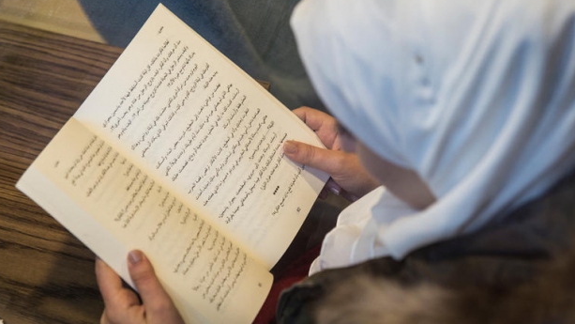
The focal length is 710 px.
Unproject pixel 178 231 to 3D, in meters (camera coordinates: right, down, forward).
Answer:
(-0.13, 0.08, 0.81)

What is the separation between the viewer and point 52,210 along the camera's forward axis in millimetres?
734

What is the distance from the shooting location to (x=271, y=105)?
0.95 meters

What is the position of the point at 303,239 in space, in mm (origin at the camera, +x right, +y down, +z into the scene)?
(22, 105, 978)

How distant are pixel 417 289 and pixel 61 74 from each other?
0.63 meters

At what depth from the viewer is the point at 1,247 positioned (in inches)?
33.7

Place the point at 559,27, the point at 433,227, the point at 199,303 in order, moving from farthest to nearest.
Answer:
the point at 199,303, the point at 433,227, the point at 559,27

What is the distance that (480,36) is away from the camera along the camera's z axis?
22.0 inches

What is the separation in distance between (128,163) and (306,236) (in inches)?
11.2

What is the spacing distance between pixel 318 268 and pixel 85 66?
434mm

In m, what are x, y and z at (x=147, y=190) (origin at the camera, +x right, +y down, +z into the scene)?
(-0.16, 0.03, 0.81)

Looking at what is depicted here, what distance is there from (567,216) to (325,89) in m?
0.24

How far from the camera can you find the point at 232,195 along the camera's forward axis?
0.88 metres

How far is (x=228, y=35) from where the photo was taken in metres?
1.19

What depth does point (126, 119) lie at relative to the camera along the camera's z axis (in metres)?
0.84

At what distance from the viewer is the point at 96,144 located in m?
0.79

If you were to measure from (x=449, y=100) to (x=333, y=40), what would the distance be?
0.39 feet

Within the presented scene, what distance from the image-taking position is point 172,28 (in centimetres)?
89

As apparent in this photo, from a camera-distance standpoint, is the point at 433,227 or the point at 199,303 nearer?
the point at 433,227

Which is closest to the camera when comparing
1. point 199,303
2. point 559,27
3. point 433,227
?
point 559,27

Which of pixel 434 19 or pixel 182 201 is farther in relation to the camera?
pixel 182 201

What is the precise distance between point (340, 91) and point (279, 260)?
32cm
